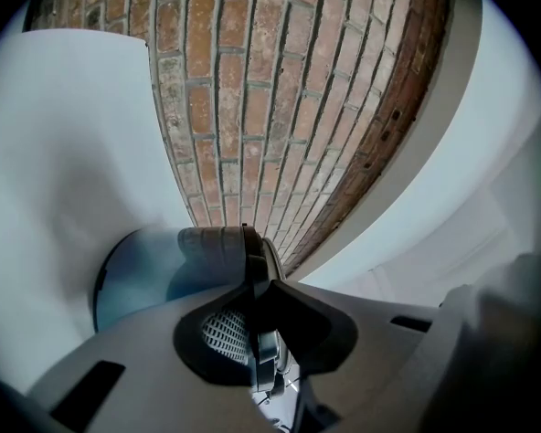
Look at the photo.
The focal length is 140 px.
The actual distance between pixel column 387, row 183 and pixel column 313, row 205 is close to 281 millimetres.
Measured in 3D, the distance from pixel column 285, row 100 to pixel column 179, row 107 is 220 millimetres.
The z-distance from the camera to pixel column 179, row 107 is 201 millimetres.
From the camera's viewpoint, the closer of pixel column 387, row 183 and pixel column 387, row 218 is pixel column 387, row 183.
Pixel column 368, row 239 lies at a distance from pixel column 230, row 296 of about 719 millimetres.
From the viewpoint of this photo, pixel column 313, row 205 is 537 millimetres away.
The range from the camera to pixel column 285, row 100 is 240 millimetres.
From the viewpoint of this photo, pixel column 368, row 239 is 592 millimetres away.
